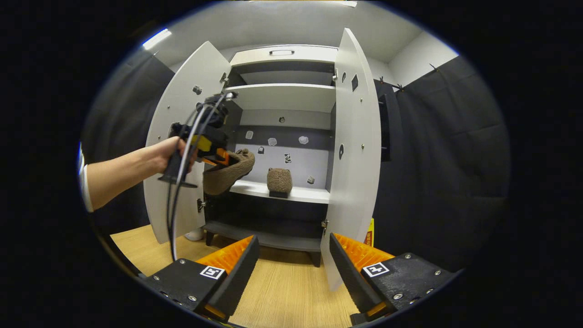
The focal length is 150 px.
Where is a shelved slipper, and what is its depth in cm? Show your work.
Location: (278, 181)
Edge pixels: (267, 183), (292, 183)
Apparent size = 292 - 267 = 25 px
Physical size ≈ 7.0 cm
Distance from the camera = focal length × physical size / apparent size = 150 × 7.0 / 25 = 42.0 cm
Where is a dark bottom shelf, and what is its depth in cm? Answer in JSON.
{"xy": [268, 237], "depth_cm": 46.1}
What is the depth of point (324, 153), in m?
0.746
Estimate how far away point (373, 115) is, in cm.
17.2
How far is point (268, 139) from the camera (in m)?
0.762
